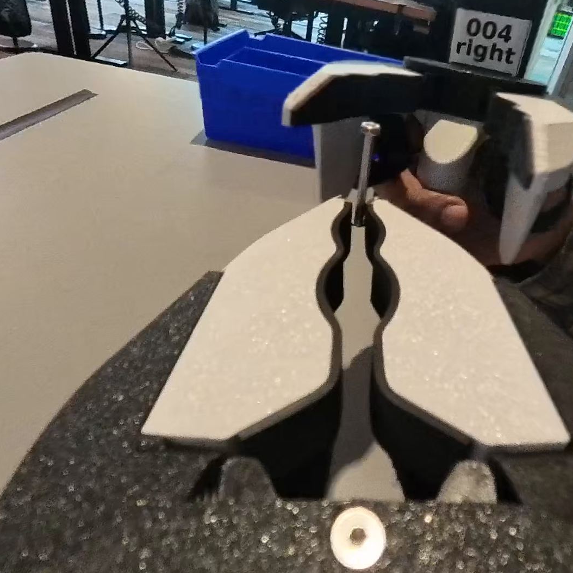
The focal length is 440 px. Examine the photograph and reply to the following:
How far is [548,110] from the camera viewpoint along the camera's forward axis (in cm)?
13.3

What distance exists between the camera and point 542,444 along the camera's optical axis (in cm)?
6.1

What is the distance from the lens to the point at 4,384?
27.7 cm

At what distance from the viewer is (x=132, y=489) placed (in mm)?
65

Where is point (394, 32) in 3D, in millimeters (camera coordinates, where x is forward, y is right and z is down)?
(1641, 457, -1052)

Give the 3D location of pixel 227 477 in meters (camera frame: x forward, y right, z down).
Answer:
(0.064, -0.007, 0.025)

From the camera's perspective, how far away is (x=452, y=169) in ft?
0.630

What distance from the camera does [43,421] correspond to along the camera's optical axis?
26.0 cm

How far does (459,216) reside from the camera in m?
0.199

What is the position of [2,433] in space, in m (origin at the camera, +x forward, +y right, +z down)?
(0.255, -0.134, 0.068)

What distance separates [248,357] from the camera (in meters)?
0.080

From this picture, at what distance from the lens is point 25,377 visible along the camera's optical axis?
280mm
